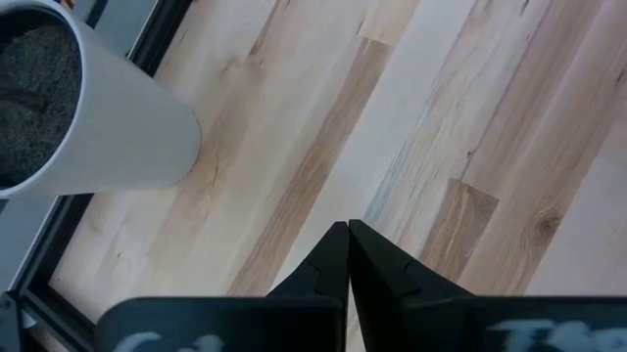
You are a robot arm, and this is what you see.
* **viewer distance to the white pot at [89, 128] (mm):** 185
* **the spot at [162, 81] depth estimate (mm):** 335
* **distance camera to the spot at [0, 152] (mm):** 217
